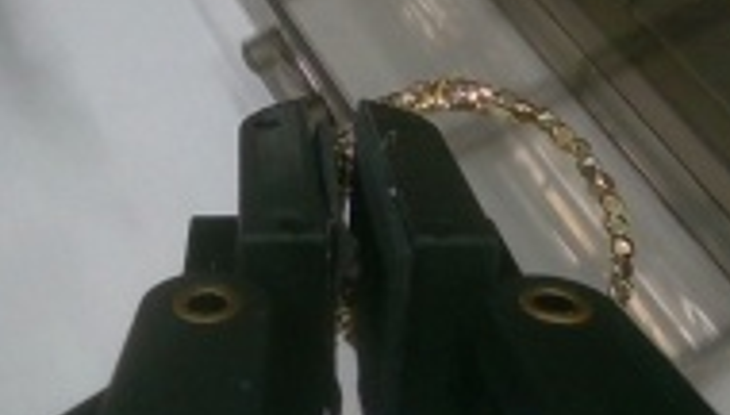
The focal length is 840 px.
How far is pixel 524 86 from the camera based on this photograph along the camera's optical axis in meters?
0.243

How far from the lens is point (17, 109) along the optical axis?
234 millimetres

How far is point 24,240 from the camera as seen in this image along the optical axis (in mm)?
219

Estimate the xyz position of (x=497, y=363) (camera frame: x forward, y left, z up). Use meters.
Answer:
(0.071, -0.010, -0.012)

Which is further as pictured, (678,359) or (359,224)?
(678,359)

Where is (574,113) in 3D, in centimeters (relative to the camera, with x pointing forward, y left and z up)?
(24.0, -5.7, 2.7)

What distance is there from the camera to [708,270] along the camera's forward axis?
225mm

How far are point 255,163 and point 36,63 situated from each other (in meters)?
0.178

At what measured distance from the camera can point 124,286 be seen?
0.216 meters

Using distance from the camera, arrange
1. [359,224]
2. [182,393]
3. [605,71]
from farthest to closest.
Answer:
[605,71] → [359,224] → [182,393]

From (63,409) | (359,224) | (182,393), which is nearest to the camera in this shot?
(182,393)

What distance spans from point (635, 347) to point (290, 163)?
1.53 inches

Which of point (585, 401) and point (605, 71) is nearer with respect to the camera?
point (585, 401)

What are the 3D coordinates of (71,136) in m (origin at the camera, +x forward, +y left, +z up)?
(0.232, 0.085, 0.020)

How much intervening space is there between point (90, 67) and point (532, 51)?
0.428 feet

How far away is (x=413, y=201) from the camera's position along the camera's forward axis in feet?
0.273

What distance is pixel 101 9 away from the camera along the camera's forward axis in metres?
0.250

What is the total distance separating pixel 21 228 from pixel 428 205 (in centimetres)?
17.0

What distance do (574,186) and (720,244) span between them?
0.121 feet

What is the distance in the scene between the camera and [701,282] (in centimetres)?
22.4

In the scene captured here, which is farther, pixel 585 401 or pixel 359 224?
pixel 359 224

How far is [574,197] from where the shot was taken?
231 millimetres

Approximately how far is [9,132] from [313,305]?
183mm
